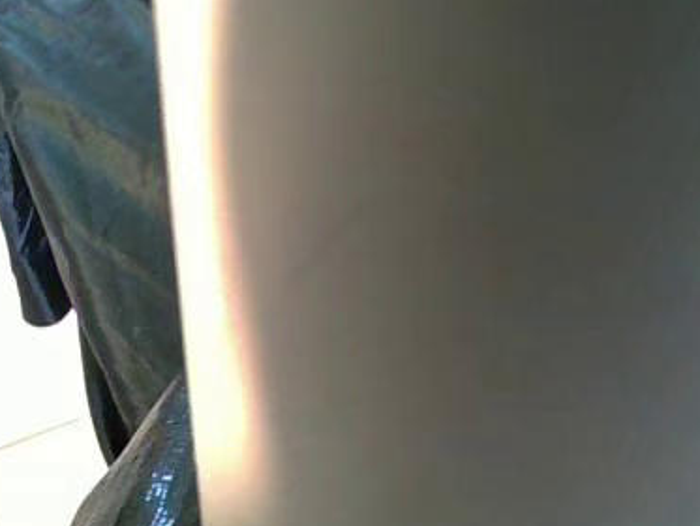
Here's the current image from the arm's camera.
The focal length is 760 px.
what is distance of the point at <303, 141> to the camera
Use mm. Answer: 46 millimetres
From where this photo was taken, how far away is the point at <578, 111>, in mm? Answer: 43 millimetres
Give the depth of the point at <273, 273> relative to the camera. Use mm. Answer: 50 millimetres
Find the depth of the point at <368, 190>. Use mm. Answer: 46 millimetres
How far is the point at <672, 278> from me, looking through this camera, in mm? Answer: 46 millimetres
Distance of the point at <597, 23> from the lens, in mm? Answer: 41 millimetres
